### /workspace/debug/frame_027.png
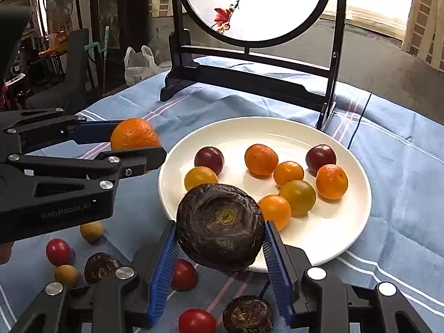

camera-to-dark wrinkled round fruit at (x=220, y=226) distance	10.8 cm.
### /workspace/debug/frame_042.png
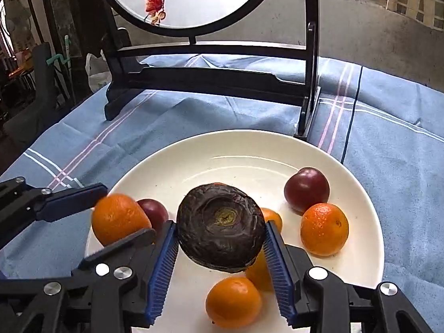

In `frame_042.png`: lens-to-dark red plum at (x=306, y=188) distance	20.2 cm.
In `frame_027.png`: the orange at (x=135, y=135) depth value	17.1 cm.
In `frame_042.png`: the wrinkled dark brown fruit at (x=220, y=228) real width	4.4 cm.
